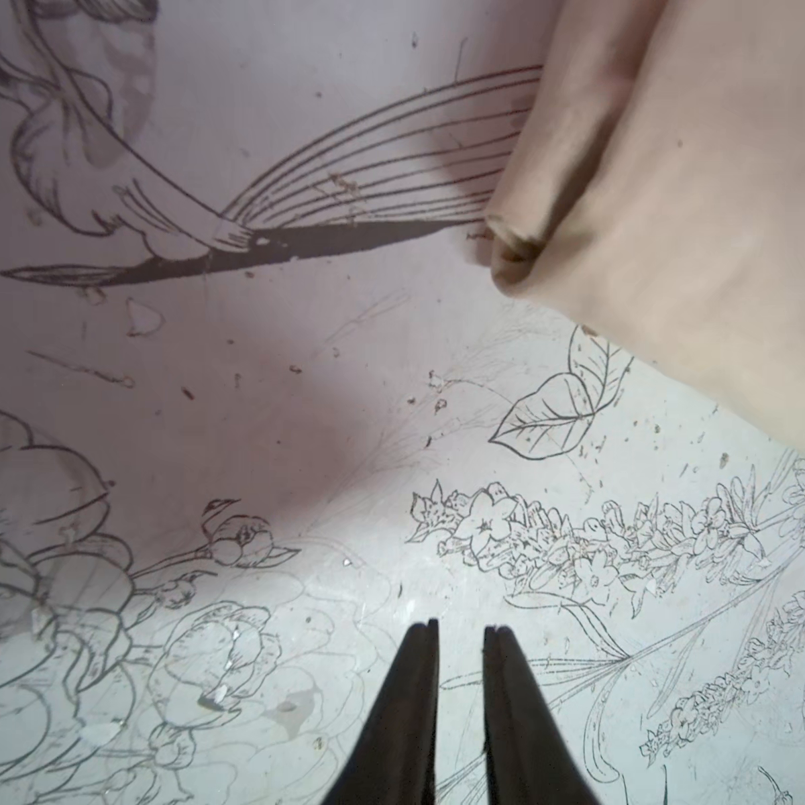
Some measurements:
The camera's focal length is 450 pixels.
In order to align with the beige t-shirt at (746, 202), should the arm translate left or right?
right
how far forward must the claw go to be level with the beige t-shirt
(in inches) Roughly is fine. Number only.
2
